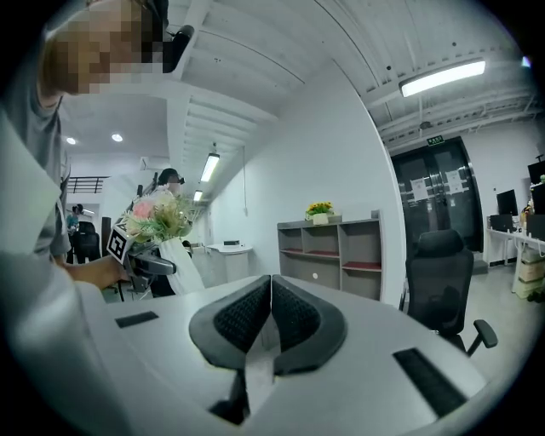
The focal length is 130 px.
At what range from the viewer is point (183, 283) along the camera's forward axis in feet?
0.781

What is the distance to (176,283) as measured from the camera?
0.765 feet

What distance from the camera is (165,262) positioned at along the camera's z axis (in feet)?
0.720

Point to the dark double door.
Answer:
[436,214]

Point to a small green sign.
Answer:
[434,140]

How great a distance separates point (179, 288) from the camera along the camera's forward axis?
23.4 cm
